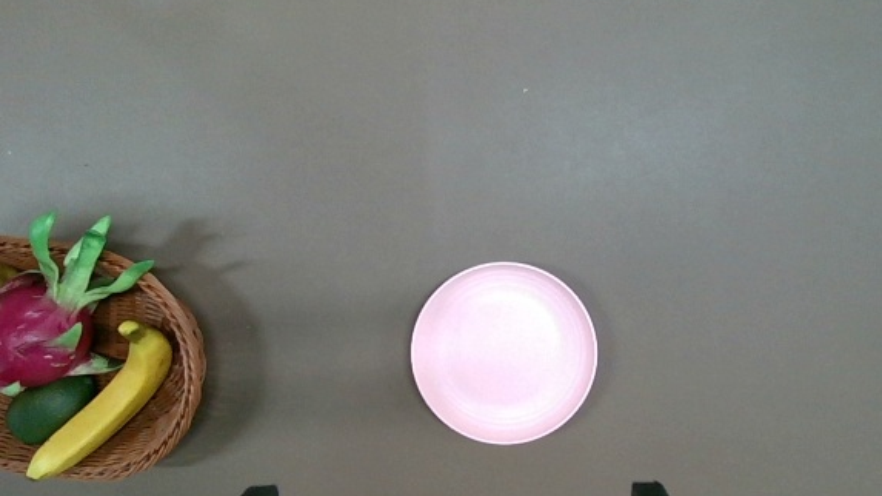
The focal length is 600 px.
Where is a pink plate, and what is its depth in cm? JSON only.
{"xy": [504, 348], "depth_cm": 64.3}
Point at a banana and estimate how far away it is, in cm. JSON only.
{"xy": [142, 375], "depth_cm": 60.5}
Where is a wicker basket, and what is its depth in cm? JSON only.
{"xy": [162, 422], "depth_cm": 63.5}
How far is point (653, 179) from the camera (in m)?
0.628
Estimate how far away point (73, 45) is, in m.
0.630
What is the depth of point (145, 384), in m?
0.612
